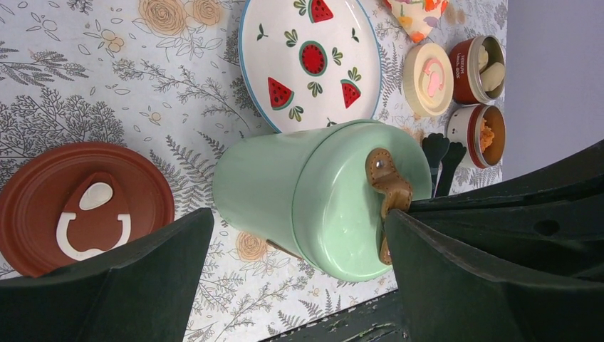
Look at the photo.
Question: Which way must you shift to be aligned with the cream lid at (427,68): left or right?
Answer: right

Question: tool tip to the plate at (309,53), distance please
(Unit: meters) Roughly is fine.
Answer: 0.26 meters

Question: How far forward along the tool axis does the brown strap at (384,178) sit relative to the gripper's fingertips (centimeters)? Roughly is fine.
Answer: 3 centimeters

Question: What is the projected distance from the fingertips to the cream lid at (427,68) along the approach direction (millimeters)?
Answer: 355 millimeters

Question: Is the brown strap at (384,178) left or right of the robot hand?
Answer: right

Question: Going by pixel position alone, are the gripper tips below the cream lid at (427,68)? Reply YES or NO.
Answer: YES

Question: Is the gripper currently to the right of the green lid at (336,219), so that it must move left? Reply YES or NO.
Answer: NO

